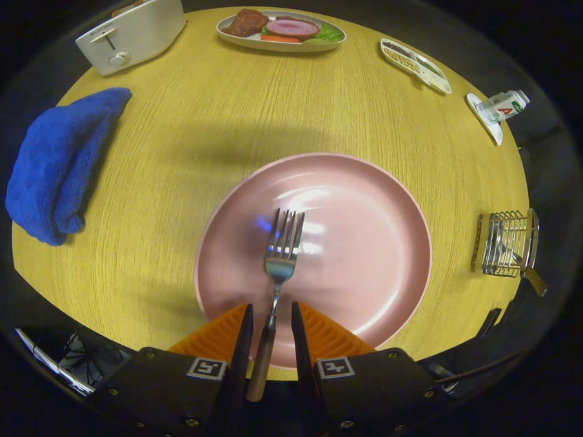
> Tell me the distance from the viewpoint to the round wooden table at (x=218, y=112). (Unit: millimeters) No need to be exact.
Approximately 182 mm.
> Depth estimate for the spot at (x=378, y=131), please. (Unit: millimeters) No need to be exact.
Approximately 208 mm.
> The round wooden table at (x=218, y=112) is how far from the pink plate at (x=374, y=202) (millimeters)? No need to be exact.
Approximately 182 mm.
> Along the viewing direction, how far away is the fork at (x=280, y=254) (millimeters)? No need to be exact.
Approximately 165 mm.
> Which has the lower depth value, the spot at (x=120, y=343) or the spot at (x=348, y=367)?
The spot at (x=348, y=367).
